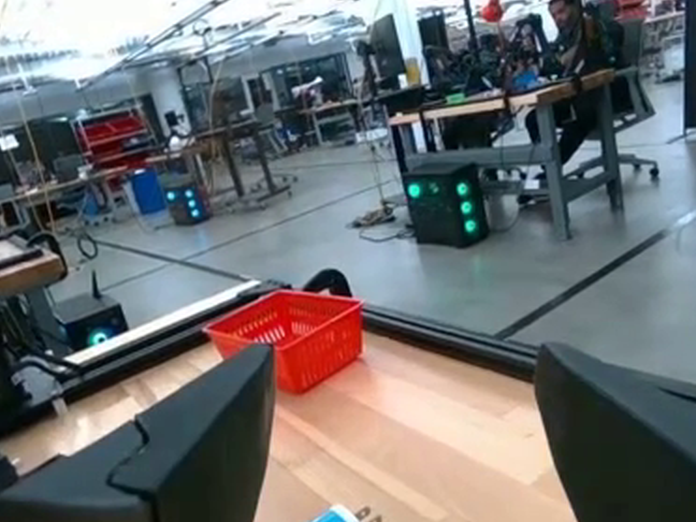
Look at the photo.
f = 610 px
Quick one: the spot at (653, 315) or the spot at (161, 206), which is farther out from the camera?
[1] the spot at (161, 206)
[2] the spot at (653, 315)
[1] the spot at (161, 206)
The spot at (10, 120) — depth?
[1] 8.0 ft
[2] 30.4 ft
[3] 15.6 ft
[3] 15.6 ft
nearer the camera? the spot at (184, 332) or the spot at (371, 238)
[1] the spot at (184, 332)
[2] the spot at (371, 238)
[1] the spot at (184, 332)
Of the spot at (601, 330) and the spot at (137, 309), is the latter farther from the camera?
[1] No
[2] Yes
[2] Yes
